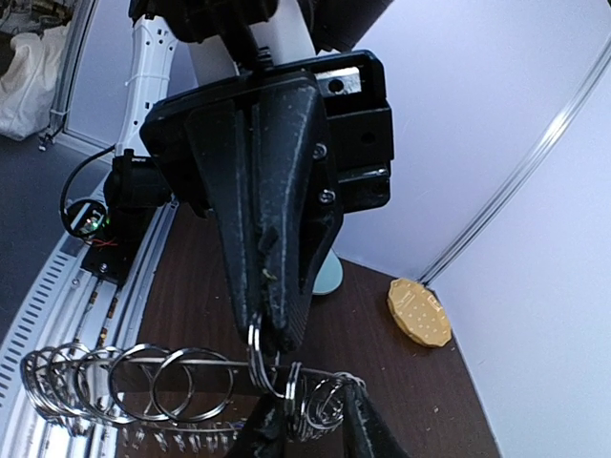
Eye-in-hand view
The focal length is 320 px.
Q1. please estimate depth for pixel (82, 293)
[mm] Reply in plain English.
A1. Looking through the camera, pixel (82, 293) is about 344 millimeters away.

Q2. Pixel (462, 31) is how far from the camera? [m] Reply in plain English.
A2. From where the picture was taken, pixel (462, 31) is about 0.503 meters away.

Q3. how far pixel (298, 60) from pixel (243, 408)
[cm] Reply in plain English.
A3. Straight-line distance, pixel (298, 60) to pixel (243, 408): 39.0 centimeters.

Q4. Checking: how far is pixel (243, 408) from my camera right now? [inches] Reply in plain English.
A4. From where the picture was taken, pixel (243, 408) is about 14.1 inches away.

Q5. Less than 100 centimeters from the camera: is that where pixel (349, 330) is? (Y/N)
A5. Y.

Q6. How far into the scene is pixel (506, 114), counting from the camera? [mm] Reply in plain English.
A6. The distance from the camera to pixel (506, 114) is 620 millimeters.

